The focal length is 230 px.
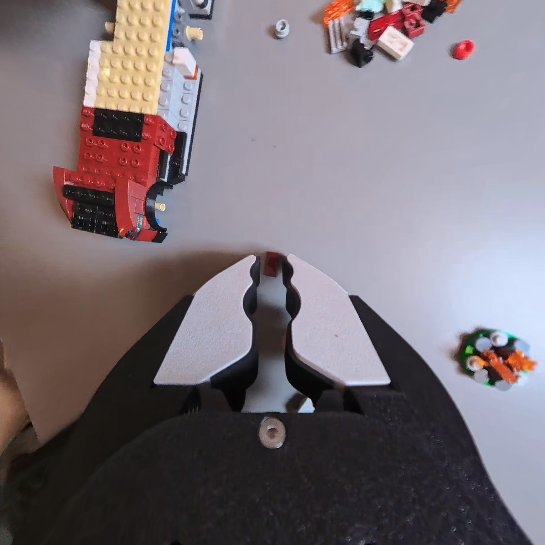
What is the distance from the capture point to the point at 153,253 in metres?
0.163

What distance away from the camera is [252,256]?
123 mm

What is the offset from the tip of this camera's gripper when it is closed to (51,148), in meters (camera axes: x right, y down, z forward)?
(-0.165, -0.084, 0.026)

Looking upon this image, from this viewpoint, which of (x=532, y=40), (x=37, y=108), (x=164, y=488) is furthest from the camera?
(x=37, y=108)

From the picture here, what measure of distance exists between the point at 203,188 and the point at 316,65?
0.327 feet

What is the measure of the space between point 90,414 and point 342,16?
212 mm

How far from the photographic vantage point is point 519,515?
0.447 ft

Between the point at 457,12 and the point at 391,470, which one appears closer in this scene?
the point at 391,470

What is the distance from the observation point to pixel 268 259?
0.148 metres

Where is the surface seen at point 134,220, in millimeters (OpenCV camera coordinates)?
(-78, -29, 129)

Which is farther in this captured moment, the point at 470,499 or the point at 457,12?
the point at 457,12

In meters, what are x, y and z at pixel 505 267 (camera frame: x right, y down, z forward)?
(0.130, -0.003, 0.127)

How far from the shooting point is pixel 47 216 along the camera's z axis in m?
0.175

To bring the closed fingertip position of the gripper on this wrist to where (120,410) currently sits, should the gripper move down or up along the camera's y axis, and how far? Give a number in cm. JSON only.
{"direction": "down", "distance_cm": 4.3}

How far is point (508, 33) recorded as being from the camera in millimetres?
119

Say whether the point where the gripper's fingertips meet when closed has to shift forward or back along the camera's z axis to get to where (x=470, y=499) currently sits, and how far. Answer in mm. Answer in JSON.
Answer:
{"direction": "back", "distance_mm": 101}

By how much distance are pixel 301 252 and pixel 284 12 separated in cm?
14.4

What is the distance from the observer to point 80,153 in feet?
0.450

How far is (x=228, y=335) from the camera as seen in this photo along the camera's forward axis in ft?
0.254

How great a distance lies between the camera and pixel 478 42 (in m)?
0.121

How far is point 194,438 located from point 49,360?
0.217 meters

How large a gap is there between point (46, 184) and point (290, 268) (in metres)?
0.201

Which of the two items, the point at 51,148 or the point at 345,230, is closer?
the point at 345,230

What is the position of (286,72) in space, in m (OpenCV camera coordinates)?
(0.009, -0.122, 0.139)

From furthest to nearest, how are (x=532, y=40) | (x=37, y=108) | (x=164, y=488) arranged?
(x=37, y=108), (x=532, y=40), (x=164, y=488)

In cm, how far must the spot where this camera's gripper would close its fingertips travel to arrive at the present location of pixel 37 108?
20.9
